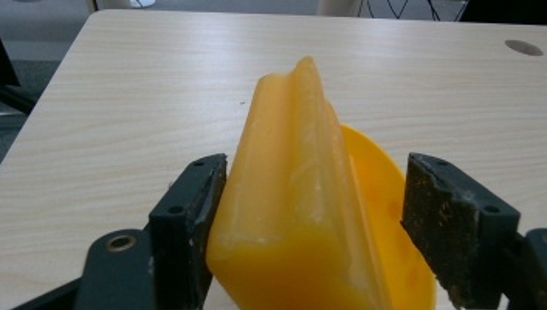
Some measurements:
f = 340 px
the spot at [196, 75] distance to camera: 0.326 m
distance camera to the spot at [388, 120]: 0.296 m
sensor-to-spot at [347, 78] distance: 0.347 m
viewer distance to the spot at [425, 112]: 0.313 m
